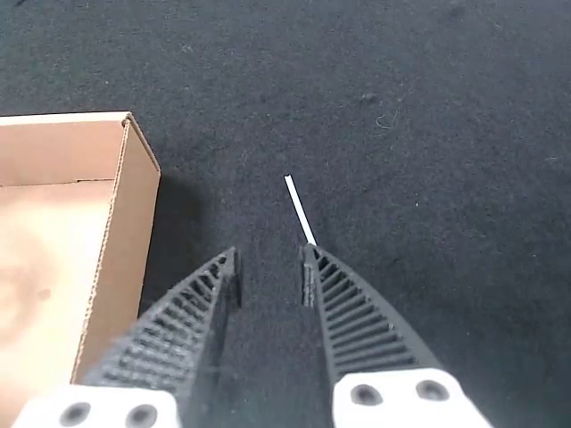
The thin white tube near (298, 209) lies at a distance from the surface at (219, 119) of about 87mm.
Along the camera's viewing axis, the surface at (219, 119) is 267mm out.
Of the two, the thin white tube near (298, 209) and the surface at (412, 312), the one nearest the camera is the surface at (412, 312).
The camera is separated from the surface at (227, 246) by 220mm.
